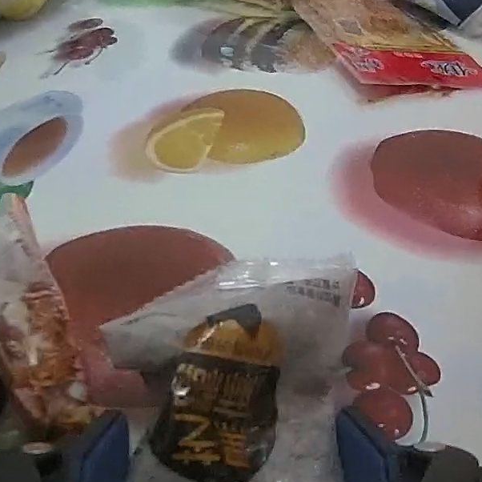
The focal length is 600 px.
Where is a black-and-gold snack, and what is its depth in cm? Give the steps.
Pixel: (231, 403)
Endpoints: (196, 481), (257, 309)
Size in the image = √((257 - 196)² + (481 - 309)²) = 182 px
Actual size ≈ 4.1 cm
Depth = focal length · actual size / size in the image = 600 · 4.1 / 182 = 13.5 cm
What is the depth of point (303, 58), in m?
0.336
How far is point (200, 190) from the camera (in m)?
0.252
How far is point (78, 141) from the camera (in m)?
0.282
